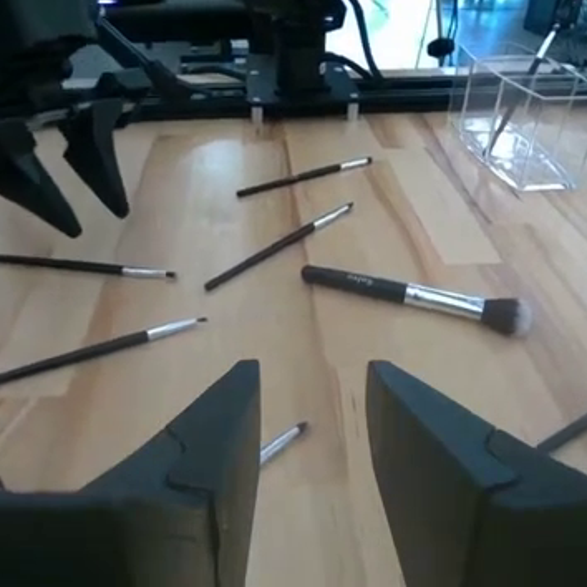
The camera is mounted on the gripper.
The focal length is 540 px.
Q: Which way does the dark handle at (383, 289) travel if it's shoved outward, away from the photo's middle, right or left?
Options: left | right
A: right
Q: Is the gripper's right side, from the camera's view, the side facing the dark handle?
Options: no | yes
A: yes
